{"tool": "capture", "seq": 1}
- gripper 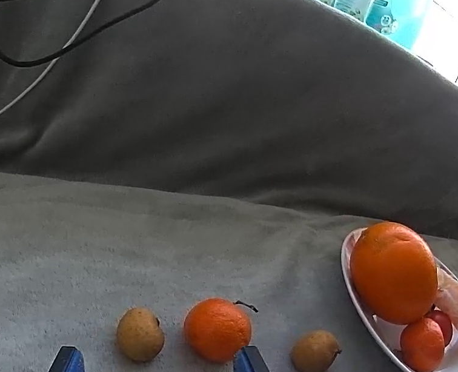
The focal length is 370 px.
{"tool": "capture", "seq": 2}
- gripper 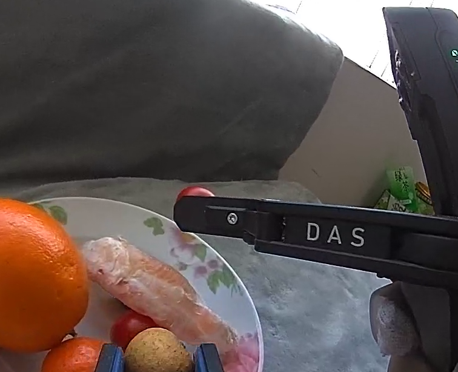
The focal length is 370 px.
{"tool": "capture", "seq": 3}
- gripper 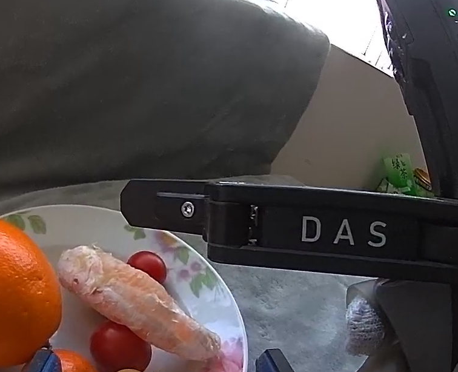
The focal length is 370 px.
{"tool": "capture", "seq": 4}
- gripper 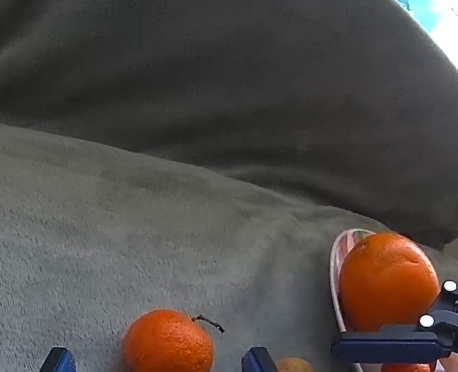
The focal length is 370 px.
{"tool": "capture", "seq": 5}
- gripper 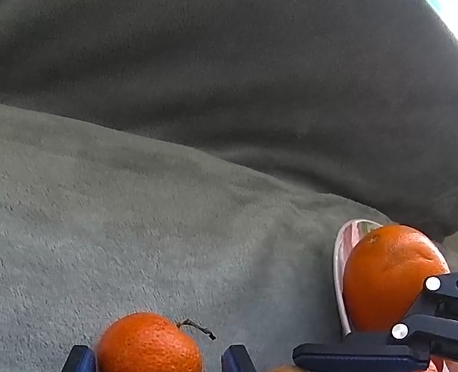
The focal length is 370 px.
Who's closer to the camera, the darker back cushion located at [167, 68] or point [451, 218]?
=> the darker back cushion located at [167, 68]
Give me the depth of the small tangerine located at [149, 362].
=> about 102 mm
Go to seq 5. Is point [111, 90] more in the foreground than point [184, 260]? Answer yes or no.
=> no
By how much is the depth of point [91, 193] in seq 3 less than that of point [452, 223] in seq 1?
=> 205 mm
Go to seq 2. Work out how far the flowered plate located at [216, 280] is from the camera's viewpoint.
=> about 234 mm
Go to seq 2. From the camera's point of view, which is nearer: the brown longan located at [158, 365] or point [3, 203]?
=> the brown longan located at [158, 365]
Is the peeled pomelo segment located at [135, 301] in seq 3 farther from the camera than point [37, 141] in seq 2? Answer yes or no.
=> no
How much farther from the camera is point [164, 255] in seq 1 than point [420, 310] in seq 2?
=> 117 mm
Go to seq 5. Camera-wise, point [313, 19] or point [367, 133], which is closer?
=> point [313, 19]
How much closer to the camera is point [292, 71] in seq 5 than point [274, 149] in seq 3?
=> 207 mm
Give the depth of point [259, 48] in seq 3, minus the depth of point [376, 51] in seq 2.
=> -1397 mm
